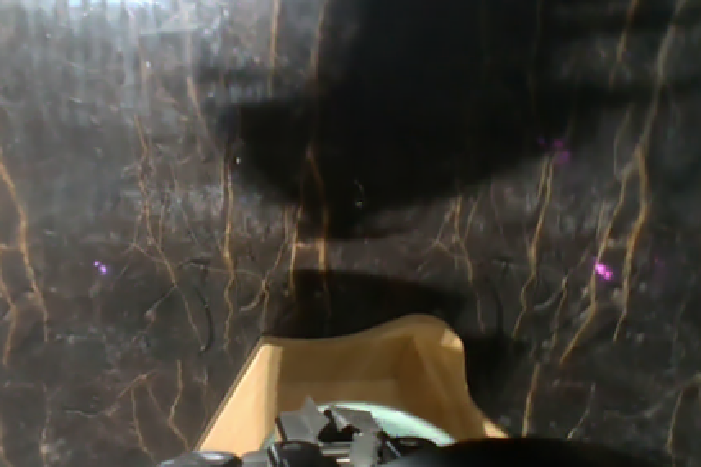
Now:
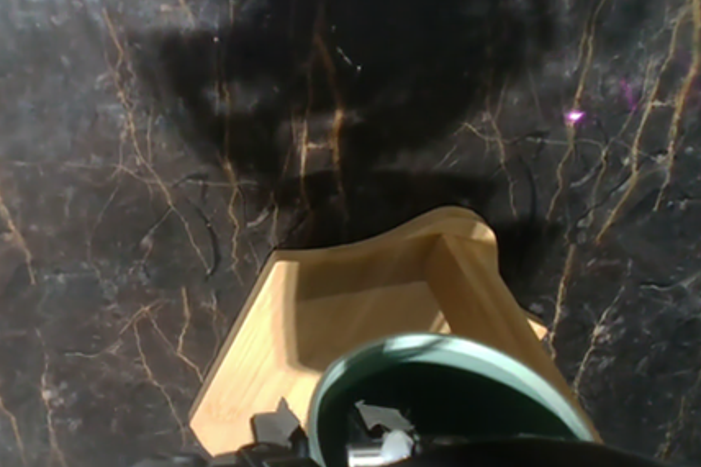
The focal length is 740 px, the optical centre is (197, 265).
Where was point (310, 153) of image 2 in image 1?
[299, 251]
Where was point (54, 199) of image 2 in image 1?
[74, 266]
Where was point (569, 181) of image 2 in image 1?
[532, 303]
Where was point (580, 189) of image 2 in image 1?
[543, 312]
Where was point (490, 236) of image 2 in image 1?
[458, 345]
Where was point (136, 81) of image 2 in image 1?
[155, 174]
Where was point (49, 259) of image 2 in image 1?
[64, 320]
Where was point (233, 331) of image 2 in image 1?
[220, 408]
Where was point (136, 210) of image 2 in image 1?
[144, 285]
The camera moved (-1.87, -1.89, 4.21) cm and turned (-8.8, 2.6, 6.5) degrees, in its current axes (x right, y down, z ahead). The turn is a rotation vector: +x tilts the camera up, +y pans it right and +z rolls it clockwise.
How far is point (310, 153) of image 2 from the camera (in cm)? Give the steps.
Same point in image 1: (299, 251)
Lens distortion: small
With the camera's turn undone = (299, 251) rotated by (8.8, -2.6, -6.5) degrees = (258, 127)
Shift in x = 258 - 310 = -52 px
Pixels from centre = 258 - 197 = 61 px
Depth = (focal length × move right - pixels from centre × move ahead) / shift = (740 × (-1.87) - 61 × 4.21) / (-52) = (-1383.8 - 256.81) / (-52) = -1640.61 / (-52) = 31.6 cm
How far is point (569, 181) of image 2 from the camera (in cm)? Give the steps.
Same point in image 1: (532, 303)
Lens distortion: small
With the camera's turn undone = (532, 303) rotated by (8.8, -2.6, -6.5) degrees = (490, 154)
Shift in x = 490 - 569 = -79 px
Pixels from centre = 490 - 197 = 293 px
Depth = (focal length × move right - pixels from centre × move ahead) / shift = (740 × (-1.87) - 293 × 4.21) / (-79) = (-1383.8 - 1233.53) / (-79) = -2617.33 / (-79) = 33.1 cm
